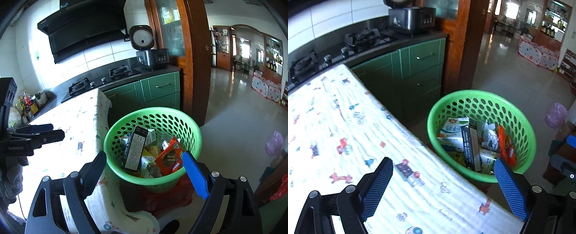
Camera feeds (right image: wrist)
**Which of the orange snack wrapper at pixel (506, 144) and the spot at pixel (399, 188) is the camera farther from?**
the orange snack wrapper at pixel (506, 144)

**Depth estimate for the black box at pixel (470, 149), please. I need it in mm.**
about 290 mm

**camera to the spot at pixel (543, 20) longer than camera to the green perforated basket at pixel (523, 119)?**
yes

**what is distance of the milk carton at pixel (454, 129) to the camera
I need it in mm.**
about 359 mm

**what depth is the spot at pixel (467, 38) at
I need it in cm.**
about 91.2 cm

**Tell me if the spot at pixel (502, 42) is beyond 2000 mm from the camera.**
yes

